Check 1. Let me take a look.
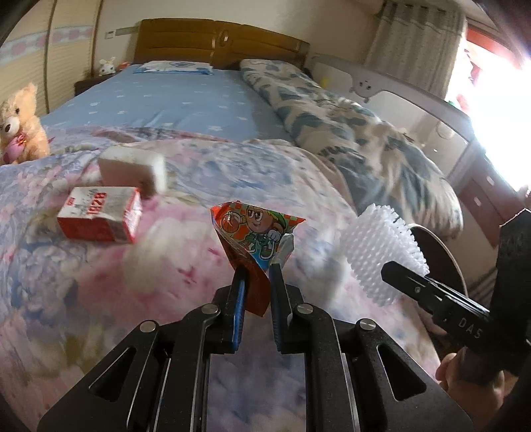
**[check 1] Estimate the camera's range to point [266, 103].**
943 millimetres.

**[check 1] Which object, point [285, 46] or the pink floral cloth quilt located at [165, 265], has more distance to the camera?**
Point [285, 46].

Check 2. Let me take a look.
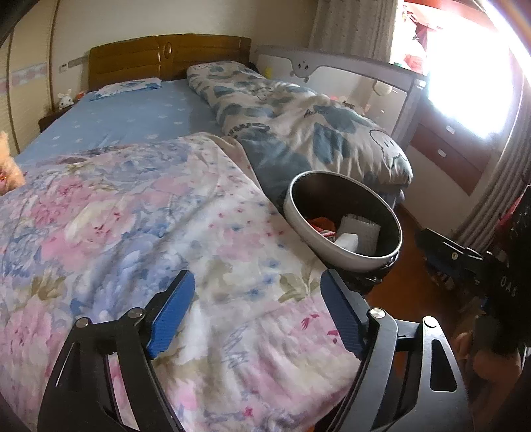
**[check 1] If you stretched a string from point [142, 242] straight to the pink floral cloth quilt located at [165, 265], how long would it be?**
34 millimetres.

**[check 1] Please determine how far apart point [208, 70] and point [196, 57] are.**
402 millimetres.

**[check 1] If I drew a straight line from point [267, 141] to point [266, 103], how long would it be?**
631 millimetres.

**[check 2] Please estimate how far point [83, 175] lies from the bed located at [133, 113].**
755 millimetres.

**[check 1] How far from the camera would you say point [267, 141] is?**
466 millimetres.

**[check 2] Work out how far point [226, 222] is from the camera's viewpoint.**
253 millimetres.

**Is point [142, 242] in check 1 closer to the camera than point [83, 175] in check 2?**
Yes.

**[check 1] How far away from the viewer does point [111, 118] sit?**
511 millimetres.

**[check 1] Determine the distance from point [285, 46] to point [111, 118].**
1944 millimetres.

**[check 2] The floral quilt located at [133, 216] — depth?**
236 millimetres.

